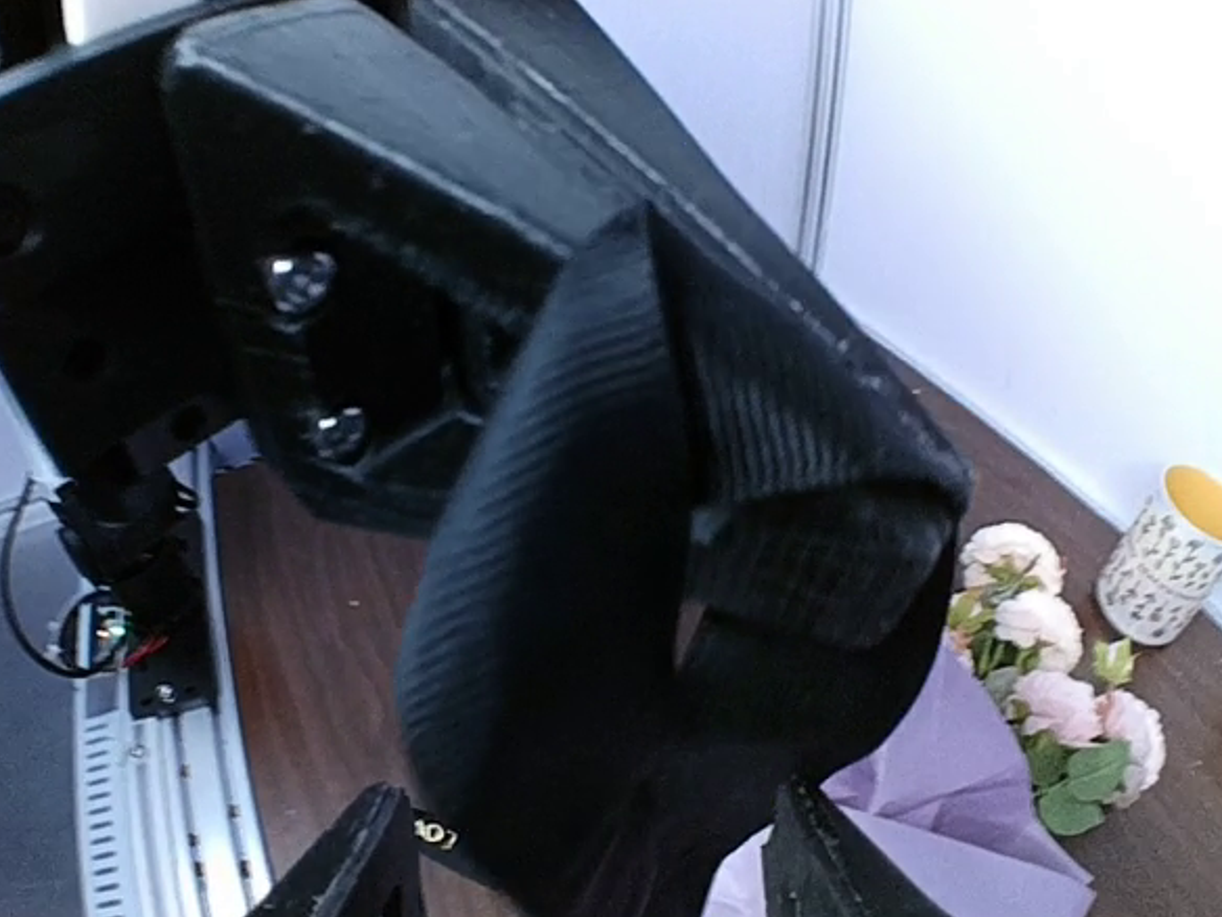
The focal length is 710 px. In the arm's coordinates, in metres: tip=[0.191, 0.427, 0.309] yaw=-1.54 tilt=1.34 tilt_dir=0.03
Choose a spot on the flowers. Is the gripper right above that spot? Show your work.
Flowers: pixel (1041, 654)
Where the gripper would land: (590, 819)
Gap right in the image ≈ 0.286 m
Gap up in the image ≈ 0.176 m
Image right, in the arm's axes = (cos(yaw), sin(yaw)) = (cos(-1.54), sin(-1.54)) = (0.031, -1.000)
Image up, in the arm's axes = (-sin(yaw), cos(yaw)) = (1.000, 0.031)
Move = gap right × image right + gap up × image up = 0.286 × (0.031, -1.000) + 0.176 × (1.000, 0.031) = (0.185, -0.281) m
New position = tip + move = (0.191, 0.427) + (0.185, -0.281) = (0.376, 0.146) m
Distance to move = √(0.185² + (-0.281)²) = 0.336 m
Lined up (within 0.02 m)? 0.336 ≥ 0.02, so no
